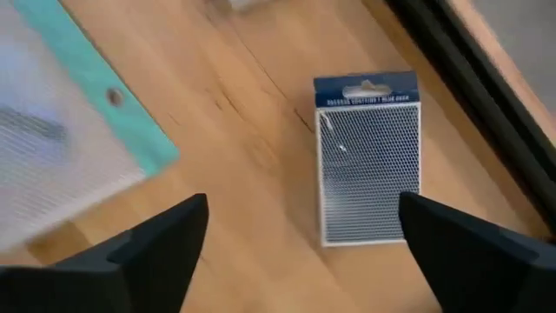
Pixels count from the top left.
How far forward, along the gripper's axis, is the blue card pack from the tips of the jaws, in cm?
~6.6 centimetres
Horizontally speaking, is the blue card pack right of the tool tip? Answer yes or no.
Yes
